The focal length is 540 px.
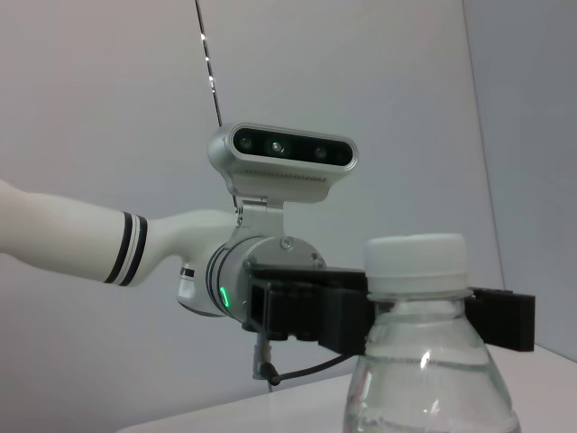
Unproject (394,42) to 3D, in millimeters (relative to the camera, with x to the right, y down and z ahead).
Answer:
(142, -251, 786)

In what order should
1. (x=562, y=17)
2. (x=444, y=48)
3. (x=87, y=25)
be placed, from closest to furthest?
(x=562, y=17) → (x=87, y=25) → (x=444, y=48)

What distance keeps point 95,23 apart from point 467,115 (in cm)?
53.1

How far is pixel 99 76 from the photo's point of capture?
0.712 m

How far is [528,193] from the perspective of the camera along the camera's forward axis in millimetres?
727

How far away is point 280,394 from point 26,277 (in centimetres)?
36.4

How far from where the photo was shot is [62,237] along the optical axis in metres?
0.380

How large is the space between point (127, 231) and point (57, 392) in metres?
0.433

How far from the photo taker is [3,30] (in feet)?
2.254

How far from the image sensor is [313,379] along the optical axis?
77.2 centimetres

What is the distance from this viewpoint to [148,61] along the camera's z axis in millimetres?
723

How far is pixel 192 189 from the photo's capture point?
0.742 m

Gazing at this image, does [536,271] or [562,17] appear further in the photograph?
[536,271]

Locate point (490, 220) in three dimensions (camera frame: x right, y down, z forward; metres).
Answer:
(0.294, 0.004, 0.825)

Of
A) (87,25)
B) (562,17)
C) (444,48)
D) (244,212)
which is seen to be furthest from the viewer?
(444,48)

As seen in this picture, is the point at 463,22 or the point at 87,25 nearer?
the point at 87,25

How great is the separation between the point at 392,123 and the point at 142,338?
1.512 ft

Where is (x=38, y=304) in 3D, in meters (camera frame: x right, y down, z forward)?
(-0.332, 0.112, 0.713)

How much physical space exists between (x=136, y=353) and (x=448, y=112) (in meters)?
0.557

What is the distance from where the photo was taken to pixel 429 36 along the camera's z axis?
0.795 metres

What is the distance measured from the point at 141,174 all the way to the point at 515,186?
508 mm

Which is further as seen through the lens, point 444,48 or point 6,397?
point 444,48

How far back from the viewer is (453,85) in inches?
31.68
